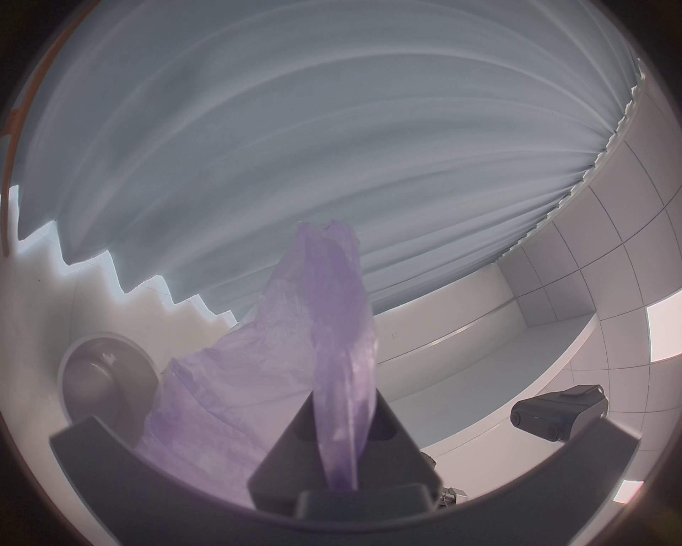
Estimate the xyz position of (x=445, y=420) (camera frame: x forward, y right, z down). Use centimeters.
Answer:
(151.9, 115.6, 161.5)

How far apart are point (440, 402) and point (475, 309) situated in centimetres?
124.2

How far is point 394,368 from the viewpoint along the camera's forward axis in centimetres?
205.3

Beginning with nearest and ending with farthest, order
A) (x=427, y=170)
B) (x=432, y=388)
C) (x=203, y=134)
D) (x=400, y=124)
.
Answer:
1. (x=203, y=134)
2. (x=400, y=124)
3. (x=427, y=170)
4. (x=432, y=388)

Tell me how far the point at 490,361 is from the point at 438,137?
264.6 cm

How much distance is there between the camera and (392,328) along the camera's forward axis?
2.188 metres

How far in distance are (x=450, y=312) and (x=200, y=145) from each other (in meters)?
2.581

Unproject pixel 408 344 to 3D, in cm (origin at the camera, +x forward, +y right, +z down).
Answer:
(209.9, 83.1, 87.7)

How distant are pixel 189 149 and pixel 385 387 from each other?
2.537 meters

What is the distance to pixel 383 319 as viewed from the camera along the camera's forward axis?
2.234 metres

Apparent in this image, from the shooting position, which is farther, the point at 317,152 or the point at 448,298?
the point at 448,298

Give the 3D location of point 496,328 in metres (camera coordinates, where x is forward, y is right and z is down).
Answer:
(1.926, 2.056, 0.723)

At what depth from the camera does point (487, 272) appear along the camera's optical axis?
2135 millimetres

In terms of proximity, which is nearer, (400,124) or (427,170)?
(400,124)

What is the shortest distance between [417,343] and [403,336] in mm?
200

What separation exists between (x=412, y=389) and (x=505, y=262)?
2.062 m

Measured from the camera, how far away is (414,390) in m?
1.929

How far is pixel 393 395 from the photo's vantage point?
195.9 cm

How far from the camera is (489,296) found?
2.049 metres

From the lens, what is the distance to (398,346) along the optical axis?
211.9cm

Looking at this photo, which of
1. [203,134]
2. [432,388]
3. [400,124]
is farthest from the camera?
[432,388]

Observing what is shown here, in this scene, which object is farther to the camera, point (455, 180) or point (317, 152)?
point (455, 180)

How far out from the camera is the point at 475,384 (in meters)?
1.672
